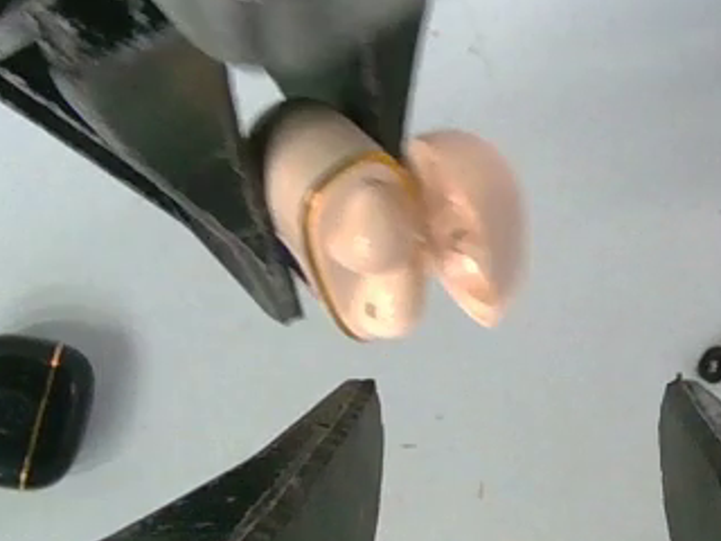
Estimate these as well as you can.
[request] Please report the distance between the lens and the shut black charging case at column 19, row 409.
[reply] Roughly 358 millimetres from the viewpoint.
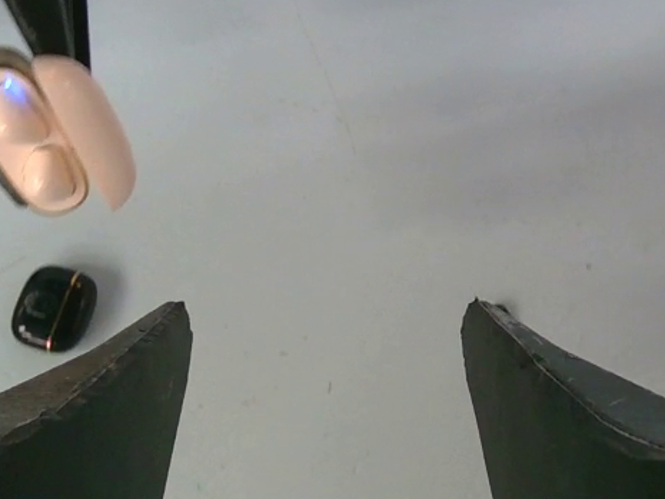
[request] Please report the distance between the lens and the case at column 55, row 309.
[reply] Roughly 373 millimetres from the viewpoint.
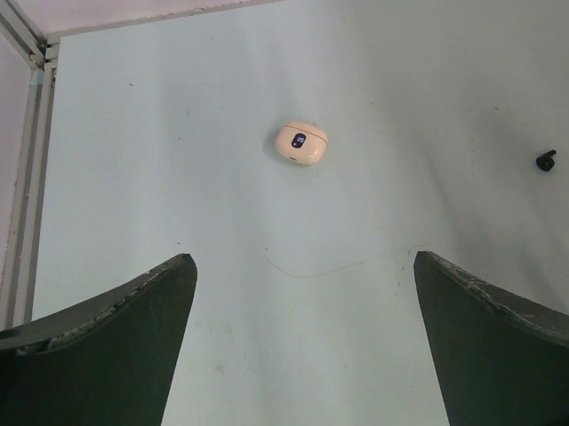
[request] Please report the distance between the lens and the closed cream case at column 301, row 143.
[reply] Roughly 407 millimetres from the viewpoint.
